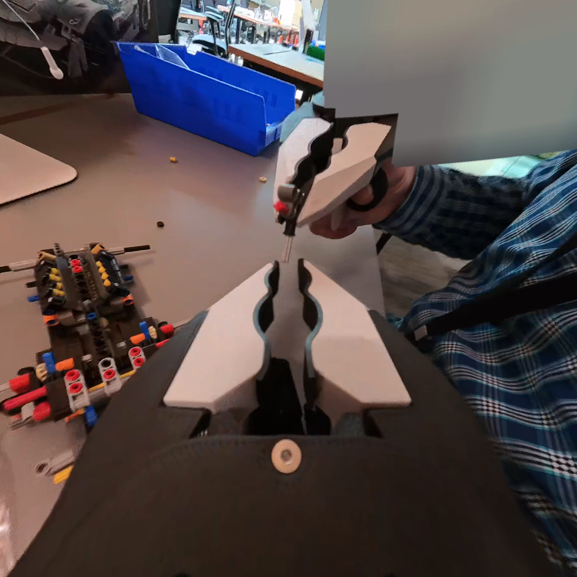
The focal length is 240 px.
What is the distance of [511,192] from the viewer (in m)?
0.282

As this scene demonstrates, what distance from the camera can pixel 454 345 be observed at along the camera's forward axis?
0.640 ft

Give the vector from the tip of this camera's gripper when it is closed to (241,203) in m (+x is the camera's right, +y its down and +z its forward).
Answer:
(-0.072, -0.116, 0.220)

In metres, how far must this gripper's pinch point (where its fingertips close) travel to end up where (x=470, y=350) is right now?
0.159

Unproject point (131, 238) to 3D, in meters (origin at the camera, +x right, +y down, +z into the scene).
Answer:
(-0.175, -0.055, 0.270)

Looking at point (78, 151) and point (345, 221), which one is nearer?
point (345, 221)

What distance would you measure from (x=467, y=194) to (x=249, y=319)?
0.312m

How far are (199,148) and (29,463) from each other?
486 millimetres

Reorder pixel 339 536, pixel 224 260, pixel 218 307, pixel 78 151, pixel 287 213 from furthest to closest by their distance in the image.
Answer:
pixel 78 151
pixel 224 260
pixel 287 213
pixel 218 307
pixel 339 536

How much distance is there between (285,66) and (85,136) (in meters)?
1.463

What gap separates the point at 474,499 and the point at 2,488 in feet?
0.714

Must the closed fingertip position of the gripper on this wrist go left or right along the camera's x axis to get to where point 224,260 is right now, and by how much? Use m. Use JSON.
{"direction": "left", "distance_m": 0.075}

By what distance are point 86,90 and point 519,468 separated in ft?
2.687

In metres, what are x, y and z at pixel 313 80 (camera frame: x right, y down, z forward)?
(0.145, -1.187, 1.379)

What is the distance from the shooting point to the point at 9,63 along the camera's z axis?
1.300ft

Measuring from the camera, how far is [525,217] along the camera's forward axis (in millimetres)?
225

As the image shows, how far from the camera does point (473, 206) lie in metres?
0.281

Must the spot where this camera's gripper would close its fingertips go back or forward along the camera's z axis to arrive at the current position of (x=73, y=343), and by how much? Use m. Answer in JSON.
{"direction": "forward", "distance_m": 0.024}

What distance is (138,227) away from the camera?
0.932ft

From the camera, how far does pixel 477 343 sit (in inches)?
7.49

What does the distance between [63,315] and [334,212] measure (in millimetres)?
213

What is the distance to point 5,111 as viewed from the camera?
0.378m

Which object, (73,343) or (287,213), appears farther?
(73,343)

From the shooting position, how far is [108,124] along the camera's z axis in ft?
1.414

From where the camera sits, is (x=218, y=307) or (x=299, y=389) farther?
(x=299, y=389)

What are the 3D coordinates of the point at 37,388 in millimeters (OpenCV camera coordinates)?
(-145, 58, 139)

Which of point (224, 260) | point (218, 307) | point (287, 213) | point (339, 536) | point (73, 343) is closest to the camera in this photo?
point (339, 536)
